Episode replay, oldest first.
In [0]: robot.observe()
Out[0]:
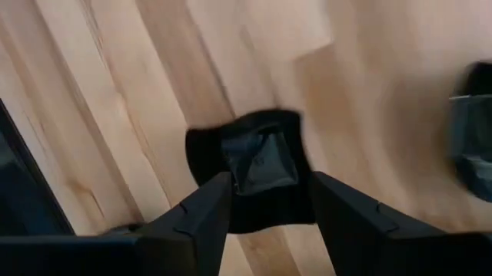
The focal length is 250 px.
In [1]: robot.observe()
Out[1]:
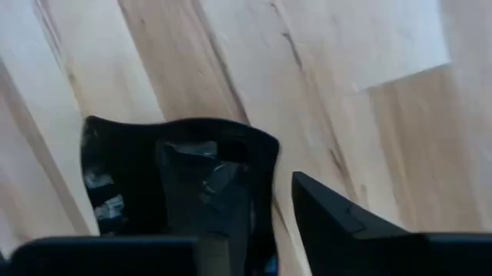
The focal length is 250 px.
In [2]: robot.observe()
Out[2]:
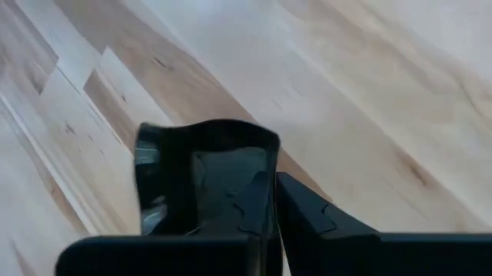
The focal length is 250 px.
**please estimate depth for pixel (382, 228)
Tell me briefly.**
5.0 inches.

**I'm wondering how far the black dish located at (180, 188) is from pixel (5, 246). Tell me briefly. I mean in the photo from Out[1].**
Looks like 7.1 inches.

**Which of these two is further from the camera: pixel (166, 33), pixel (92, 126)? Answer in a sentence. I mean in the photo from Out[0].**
That's pixel (92, 126).

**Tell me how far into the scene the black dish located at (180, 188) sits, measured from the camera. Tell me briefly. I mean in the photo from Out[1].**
Depth: 5.2 inches.

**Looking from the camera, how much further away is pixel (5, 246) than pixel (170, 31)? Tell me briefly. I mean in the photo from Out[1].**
Close to 2.8 inches.

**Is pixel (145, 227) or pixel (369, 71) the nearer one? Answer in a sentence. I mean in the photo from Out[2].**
The closer one is pixel (369, 71).

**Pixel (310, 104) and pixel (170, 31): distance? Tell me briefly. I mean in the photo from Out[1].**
Somewhere around 3.1 inches.

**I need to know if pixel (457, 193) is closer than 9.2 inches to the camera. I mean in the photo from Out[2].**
yes

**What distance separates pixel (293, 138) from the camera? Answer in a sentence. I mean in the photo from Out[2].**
The depth is 5.6 inches.

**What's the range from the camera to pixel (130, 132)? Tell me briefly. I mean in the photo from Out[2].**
Approximately 7.4 inches.

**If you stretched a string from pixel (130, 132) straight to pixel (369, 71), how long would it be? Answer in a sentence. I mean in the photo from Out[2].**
I'd say 6.5 inches.

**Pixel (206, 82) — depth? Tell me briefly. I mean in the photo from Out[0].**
8.2 inches from the camera.

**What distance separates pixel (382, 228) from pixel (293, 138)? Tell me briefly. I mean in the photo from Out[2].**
2.6 inches

